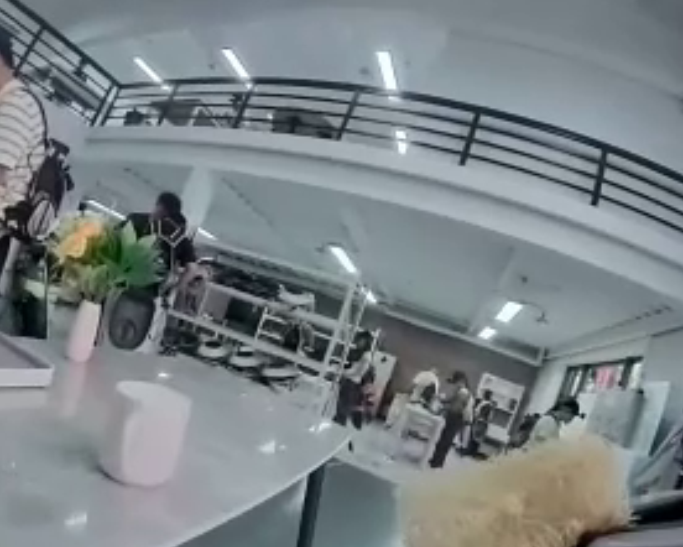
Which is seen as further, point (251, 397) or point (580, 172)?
point (580, 172)

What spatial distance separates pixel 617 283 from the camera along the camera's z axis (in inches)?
122.46

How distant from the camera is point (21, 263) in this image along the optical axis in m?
1.275

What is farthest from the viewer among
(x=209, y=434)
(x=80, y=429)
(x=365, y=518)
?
(x=365, y=518)

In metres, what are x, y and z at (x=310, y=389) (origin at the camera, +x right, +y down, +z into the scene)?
(-0.303, 1.121, 3.496)

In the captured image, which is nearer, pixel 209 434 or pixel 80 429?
pixel 80 429

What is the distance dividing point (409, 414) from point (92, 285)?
4.603m

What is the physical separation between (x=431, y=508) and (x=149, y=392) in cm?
33.5

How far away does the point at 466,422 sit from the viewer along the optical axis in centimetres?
473.4

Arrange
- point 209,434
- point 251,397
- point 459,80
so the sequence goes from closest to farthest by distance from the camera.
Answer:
point 209,434 < point 251,397 < point 459,80

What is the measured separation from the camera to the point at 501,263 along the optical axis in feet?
13.242

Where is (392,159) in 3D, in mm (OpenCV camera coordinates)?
(470, -1078, 3584)

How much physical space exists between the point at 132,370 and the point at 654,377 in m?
4.644

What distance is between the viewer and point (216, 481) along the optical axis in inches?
15.01

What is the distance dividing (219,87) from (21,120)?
4.269 metres

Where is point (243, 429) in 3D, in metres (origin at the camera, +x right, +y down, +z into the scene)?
(-0.182, 0.280, 0.628)

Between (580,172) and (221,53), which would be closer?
(580,172)

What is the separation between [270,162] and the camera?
4.049 meters

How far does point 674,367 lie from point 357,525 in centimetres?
349.0

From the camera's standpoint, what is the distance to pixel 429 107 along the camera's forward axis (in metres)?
3.904

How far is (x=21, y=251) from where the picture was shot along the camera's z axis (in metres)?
1.252

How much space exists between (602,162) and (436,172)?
5.416 feet

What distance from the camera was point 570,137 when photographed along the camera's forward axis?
3427 millimetres
